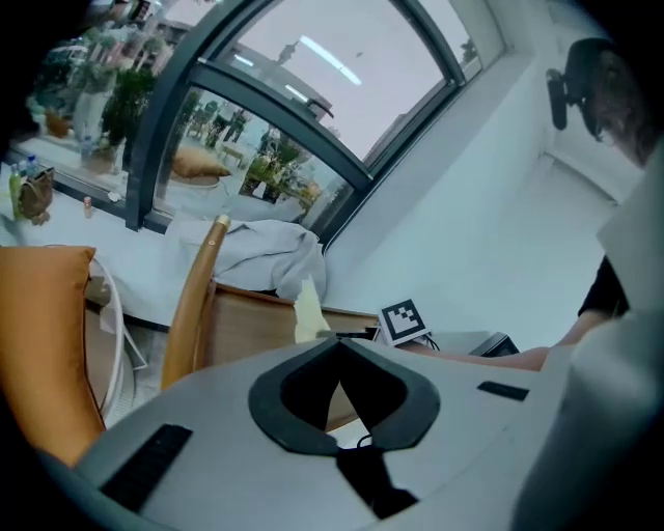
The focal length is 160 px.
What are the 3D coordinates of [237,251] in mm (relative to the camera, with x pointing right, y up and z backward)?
(-346, 41, -503)

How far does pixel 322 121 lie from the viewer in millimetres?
482

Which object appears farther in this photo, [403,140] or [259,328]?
[403,140]

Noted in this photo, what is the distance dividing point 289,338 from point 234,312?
129 millimetres

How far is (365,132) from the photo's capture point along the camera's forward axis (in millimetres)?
561

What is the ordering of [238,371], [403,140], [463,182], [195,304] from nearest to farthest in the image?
[238,371]
[195,304]
[463,182]
[403,140]

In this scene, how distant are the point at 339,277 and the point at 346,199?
415 mm

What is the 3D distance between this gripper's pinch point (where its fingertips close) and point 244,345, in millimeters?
239

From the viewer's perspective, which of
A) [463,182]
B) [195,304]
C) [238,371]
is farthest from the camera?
[463,182]

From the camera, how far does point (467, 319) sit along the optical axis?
38.63 inches

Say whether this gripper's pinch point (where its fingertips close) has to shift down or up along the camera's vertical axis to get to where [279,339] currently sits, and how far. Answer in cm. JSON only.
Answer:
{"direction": "down", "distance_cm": 10.8}

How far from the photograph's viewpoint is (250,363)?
0.07m

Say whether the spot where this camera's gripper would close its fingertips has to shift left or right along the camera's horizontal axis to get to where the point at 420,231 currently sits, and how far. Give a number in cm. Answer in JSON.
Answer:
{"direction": "right", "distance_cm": 34.8}

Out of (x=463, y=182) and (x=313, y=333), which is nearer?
(x=313, y=333)

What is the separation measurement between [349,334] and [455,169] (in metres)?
0.68

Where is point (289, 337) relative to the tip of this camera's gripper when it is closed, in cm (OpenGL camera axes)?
(-10.6, -11.2, -21.0)

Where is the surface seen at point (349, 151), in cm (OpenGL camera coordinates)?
(6.0, 46.3, -57.1)

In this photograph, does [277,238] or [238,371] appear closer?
[238,371]

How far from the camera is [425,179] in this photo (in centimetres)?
51.6

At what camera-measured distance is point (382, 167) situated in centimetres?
65.4

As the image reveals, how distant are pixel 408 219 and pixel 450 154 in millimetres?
325

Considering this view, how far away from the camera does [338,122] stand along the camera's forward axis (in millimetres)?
504

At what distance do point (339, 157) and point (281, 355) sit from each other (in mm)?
699

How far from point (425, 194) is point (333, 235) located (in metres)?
0.47

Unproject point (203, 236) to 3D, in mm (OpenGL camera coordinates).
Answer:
(-530, 106, -524)

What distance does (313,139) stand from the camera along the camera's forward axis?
0.50 m

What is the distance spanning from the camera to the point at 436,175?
48.6cm
